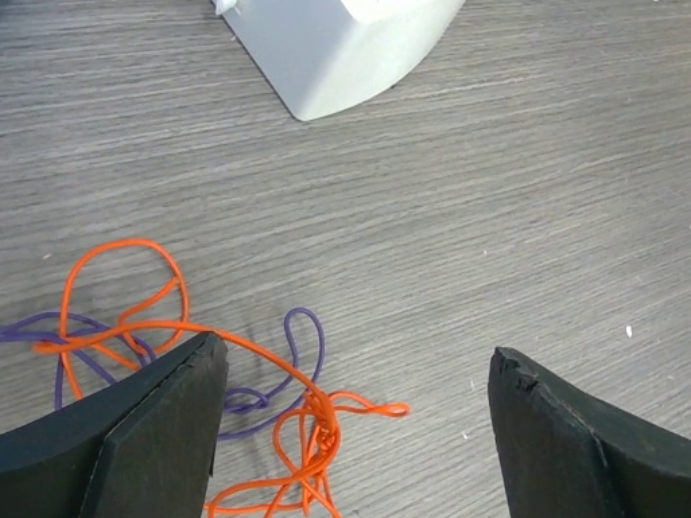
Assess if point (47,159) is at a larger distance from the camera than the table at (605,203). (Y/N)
N
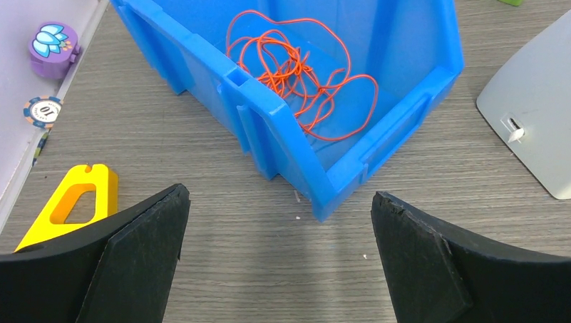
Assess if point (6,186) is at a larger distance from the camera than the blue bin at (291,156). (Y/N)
Y
